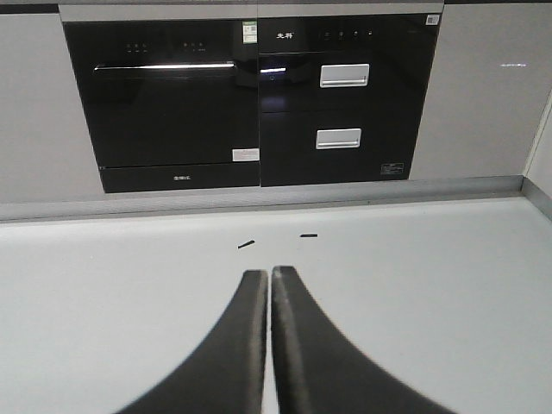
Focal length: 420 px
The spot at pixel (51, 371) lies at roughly 106 centimetres from the camera.
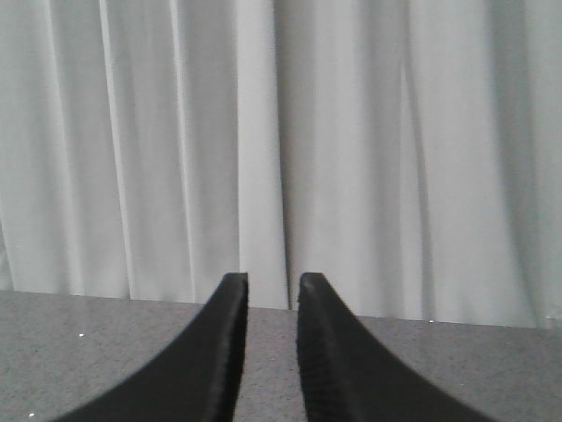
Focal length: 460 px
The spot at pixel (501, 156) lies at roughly 72 centimetres from the camera.
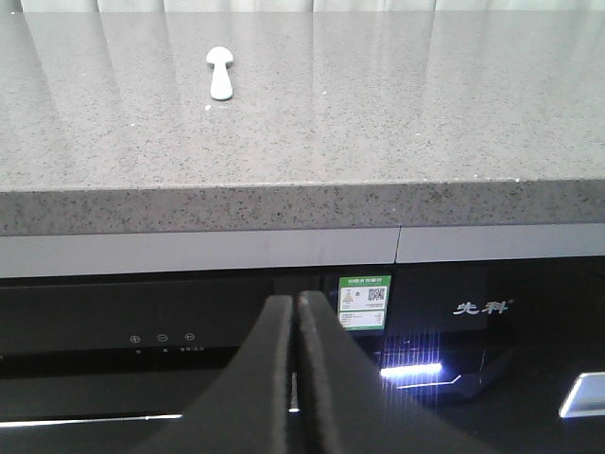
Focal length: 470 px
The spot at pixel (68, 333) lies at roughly 41 centimetres from the camera.
